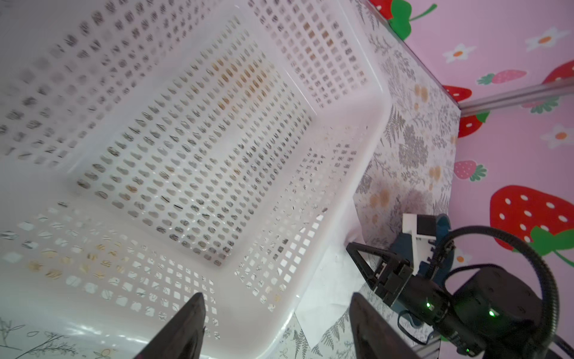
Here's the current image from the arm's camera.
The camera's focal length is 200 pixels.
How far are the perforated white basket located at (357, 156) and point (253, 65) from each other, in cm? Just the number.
18.2

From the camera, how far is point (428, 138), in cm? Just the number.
55.8

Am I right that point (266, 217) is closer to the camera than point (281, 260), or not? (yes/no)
no

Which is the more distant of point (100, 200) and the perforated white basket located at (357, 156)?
perforated white basket located at (357, 156)

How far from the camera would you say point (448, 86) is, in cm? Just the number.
62.6

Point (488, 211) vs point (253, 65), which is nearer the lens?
point (253, 65)

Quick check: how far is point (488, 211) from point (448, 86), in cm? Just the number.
38.6

